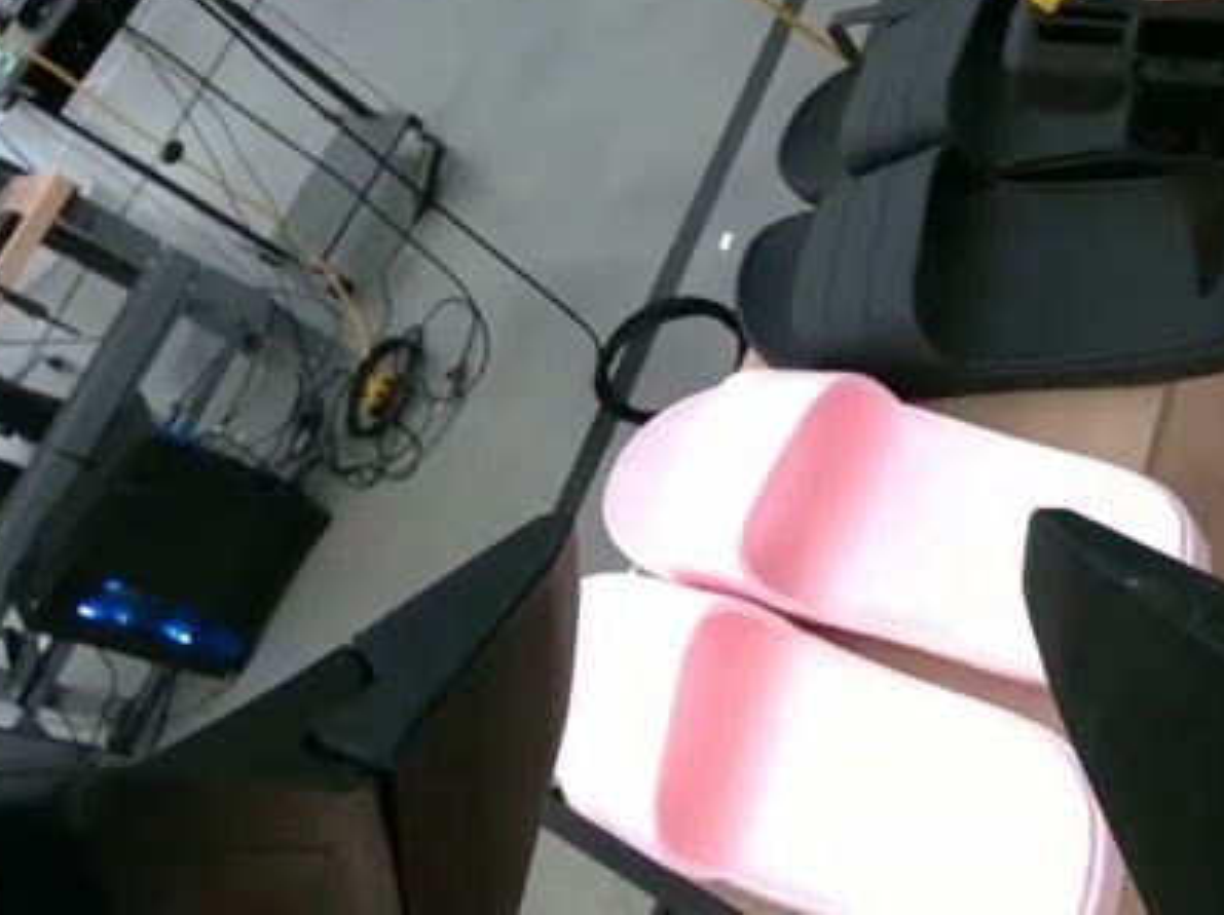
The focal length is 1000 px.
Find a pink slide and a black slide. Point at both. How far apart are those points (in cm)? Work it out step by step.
Pink slide: pixel (806, 497), depth ≈ 37.7 cm
Black slide: pixel (957, 284), depth ≈ 40.4 cm
Gap across the image ≈ 10.5 cm
Depth gap = 40.4 - 37.7 = 2.7 cm
Straight-line distance = √(gap across the image² + depth gap²) = √(10.5² + 2.7²) = 10.8 cm
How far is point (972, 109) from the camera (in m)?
0.43
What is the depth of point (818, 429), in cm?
37.9
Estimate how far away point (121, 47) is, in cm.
245.1
